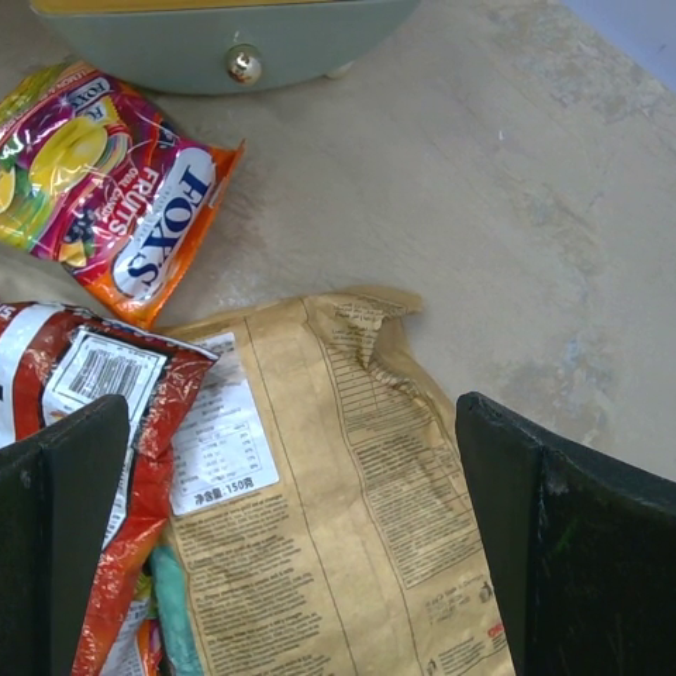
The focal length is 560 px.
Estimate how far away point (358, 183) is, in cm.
39.5
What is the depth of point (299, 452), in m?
0.299
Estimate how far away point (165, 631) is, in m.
0.288
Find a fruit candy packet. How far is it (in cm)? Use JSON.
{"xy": [78, 176], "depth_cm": 32.1}
